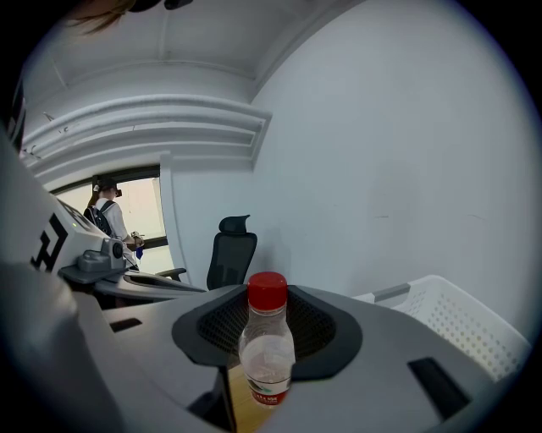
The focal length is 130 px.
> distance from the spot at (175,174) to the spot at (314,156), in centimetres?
approx 123.0 centimetres
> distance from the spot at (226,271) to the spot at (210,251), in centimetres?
approx 45.1 centimetres
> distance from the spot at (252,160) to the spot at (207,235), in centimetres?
approx 98.0 centimetres
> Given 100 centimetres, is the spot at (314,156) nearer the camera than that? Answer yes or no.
Yes
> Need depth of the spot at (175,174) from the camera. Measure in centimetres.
103.2 centimetres or so.
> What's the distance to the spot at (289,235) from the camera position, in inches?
That's 43.7 inches.
